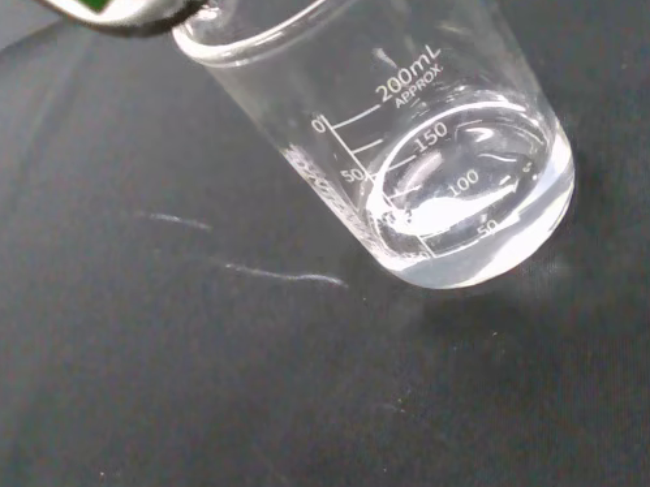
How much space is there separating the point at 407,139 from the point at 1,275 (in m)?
0.269

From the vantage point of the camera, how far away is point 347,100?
6.86 inches

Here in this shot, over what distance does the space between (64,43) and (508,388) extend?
0.423 m

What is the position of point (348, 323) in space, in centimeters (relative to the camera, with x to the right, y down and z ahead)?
(0.7, 2.4, 24.0)

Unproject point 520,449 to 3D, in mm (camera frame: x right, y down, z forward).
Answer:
(45, 48, 187)

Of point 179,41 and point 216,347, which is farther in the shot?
point 216,347

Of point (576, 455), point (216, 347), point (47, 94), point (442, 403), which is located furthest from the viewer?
point (47, 94)

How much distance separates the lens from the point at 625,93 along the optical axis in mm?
231

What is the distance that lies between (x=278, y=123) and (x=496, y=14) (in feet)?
0.192

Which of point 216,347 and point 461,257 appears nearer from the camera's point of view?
point 461,257

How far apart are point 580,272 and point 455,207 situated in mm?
37

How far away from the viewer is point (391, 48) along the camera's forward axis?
168mm

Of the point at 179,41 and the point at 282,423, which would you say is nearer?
the point at 179,41

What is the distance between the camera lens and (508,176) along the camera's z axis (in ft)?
0.657

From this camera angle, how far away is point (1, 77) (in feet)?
1.818

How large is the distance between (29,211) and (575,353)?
12.01 inches

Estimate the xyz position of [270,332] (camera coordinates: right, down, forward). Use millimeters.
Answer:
(-18, 29, 257)

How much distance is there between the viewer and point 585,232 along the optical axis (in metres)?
0.212

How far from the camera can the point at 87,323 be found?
318 mm

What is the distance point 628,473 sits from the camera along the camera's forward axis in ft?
0.561

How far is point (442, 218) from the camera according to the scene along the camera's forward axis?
0.202 m

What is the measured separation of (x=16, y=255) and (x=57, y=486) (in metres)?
0.152

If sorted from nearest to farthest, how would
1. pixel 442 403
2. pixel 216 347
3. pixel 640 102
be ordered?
1. pixel 442 403
2. pixel 640 102
3. pixel 216 347
